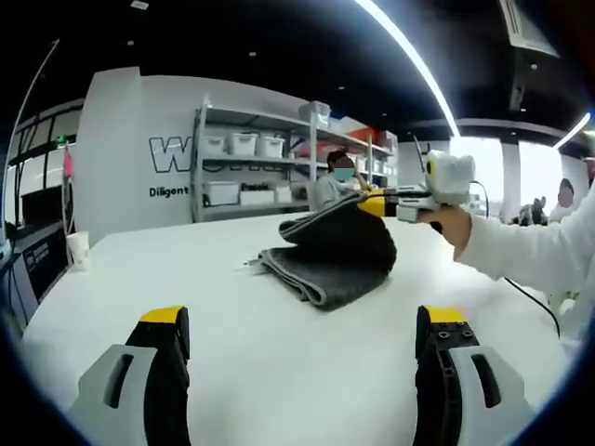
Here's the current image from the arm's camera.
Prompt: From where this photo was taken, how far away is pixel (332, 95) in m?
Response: 3.12m

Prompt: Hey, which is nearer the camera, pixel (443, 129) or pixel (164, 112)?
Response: Pixel (164, 112)

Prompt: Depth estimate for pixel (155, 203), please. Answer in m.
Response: 1.94m

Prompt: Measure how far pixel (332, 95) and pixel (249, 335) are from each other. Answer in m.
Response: 3.92m

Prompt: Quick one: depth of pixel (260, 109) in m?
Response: 2.67m

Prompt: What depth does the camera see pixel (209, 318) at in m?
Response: 0.21m

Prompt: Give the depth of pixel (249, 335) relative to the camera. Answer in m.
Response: 0.19m

